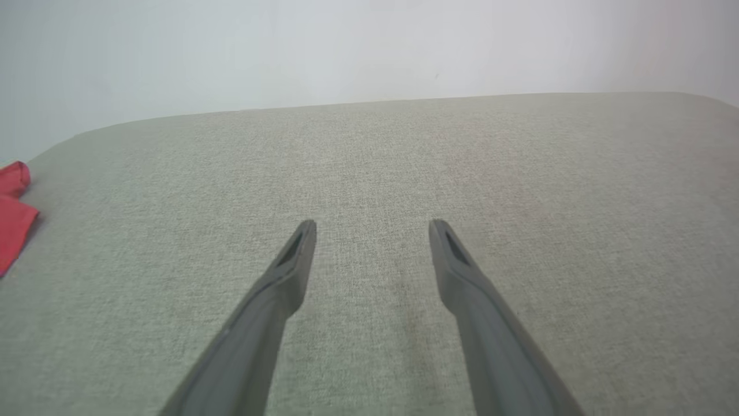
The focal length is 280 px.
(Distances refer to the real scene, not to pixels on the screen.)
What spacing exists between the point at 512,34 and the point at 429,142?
400mm

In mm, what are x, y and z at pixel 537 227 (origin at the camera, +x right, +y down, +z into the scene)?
(109, 4, 180)

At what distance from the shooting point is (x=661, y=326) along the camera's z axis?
136mm

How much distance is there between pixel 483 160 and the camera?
9.16 inches

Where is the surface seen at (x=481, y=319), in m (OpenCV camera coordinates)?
(0.027, 0.024, 0.068)

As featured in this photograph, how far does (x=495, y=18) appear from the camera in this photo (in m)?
0.468

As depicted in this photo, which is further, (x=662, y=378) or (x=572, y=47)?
(x=572, y=47)

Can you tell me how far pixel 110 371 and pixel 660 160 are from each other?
0.411 metres

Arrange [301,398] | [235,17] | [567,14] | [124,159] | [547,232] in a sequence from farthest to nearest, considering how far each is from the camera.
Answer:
1. [567,14]
2. [235,17]
3. [124,159]
4. [547,232]
5. [301,398]

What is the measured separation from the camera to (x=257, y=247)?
6.80 inches

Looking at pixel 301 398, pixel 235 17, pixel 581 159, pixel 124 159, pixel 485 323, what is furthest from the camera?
pixel 235 17

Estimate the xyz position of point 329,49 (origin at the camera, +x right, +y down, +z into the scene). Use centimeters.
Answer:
(-6.7, -28.9, 46.3)

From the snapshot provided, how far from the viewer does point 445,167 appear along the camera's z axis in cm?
22.7

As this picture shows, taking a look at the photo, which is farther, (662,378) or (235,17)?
(235,17)

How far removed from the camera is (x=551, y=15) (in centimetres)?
47.4

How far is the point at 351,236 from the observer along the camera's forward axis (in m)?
0.177

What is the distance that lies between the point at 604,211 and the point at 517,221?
0.066 m

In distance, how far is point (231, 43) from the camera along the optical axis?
0.436 metres

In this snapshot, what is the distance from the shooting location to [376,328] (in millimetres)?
139

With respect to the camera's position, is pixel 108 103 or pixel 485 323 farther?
pixel 108 103

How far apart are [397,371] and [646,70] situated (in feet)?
2.677

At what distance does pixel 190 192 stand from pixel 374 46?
1.328ft

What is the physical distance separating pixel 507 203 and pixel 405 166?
0.269 ft
